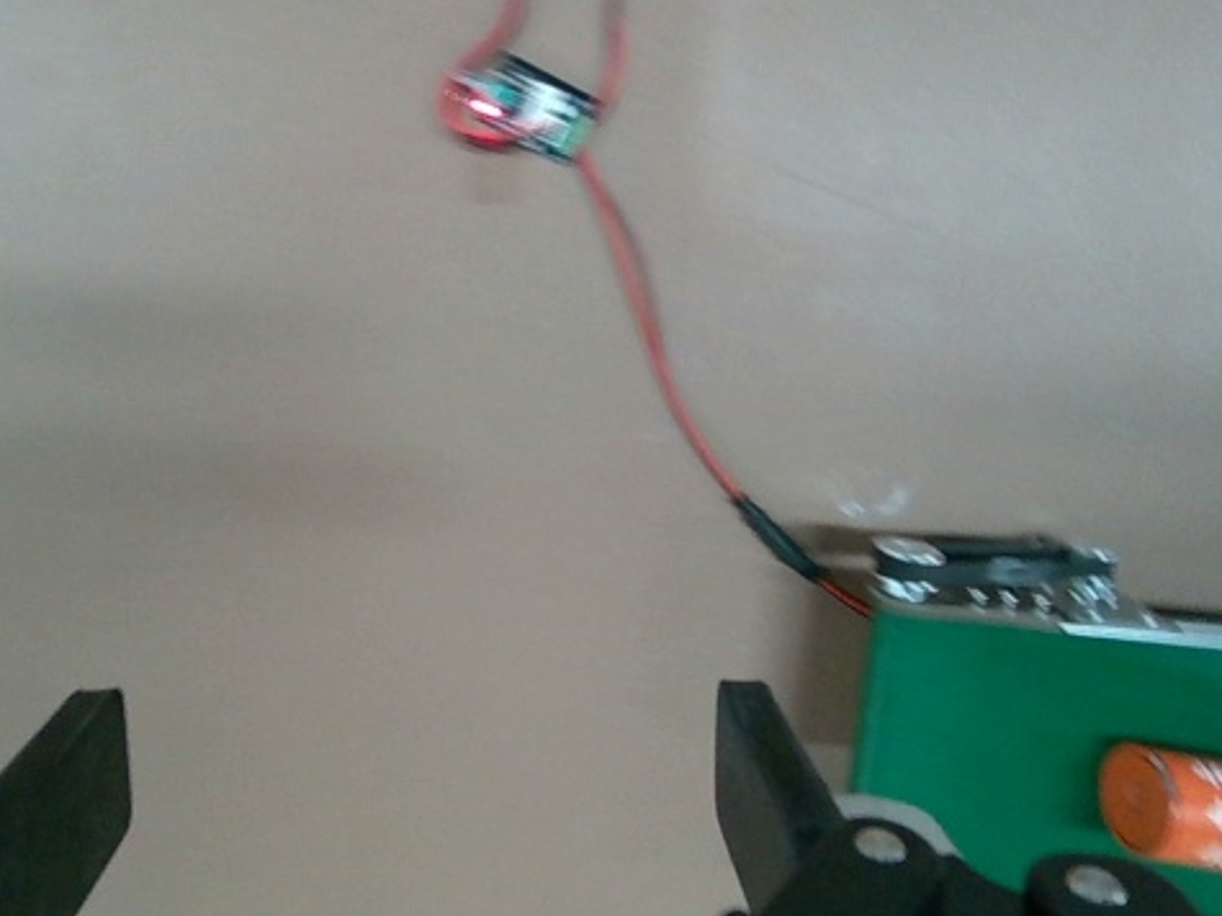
Width of the small circuit board at (531, 101) please. Roughly is fine. Tell me briefly. About 3 cm, judging by the image.
Figure out the length of the small circuit board at (531, 101). Roughly is fine. Tell me briefly. close to 6 cm
How far would I have to move to get from the small circuit board at (531, 101) to the orange cylinder at (1179, 806) in a straight line? Roughly is fine. Tell me briefly. Looks like 41 cm.
